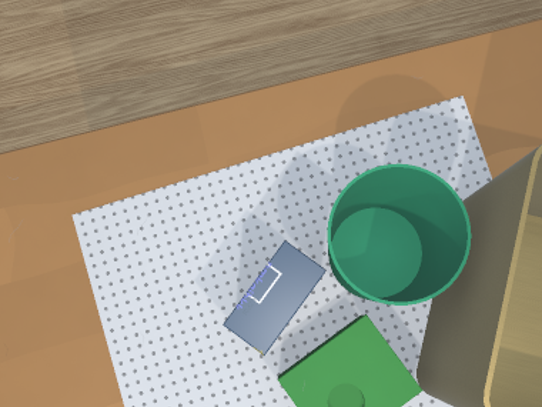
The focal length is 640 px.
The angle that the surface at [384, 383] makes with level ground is 0 degrees.
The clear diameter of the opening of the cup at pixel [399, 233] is 8 cm.
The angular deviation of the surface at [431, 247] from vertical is 4 degrees.
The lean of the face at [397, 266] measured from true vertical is 90 degrees.
